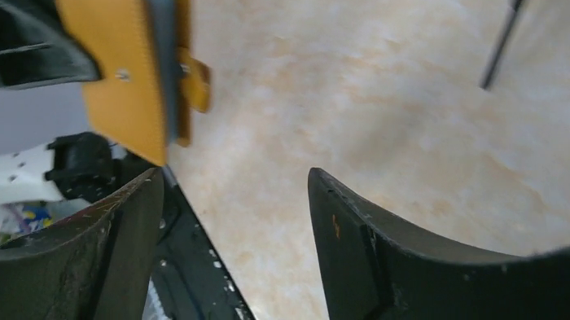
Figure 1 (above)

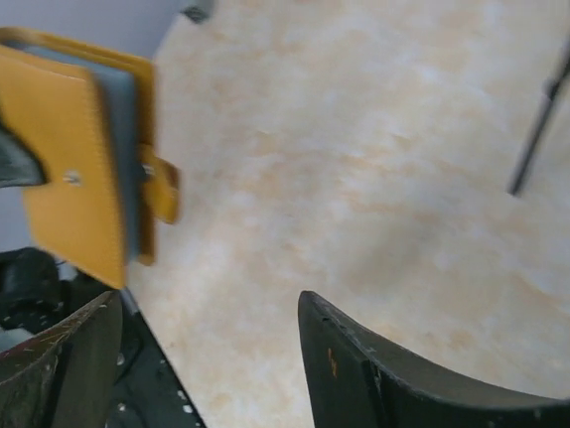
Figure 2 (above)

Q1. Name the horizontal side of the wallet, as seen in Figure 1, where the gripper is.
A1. right

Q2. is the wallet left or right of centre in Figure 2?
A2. left

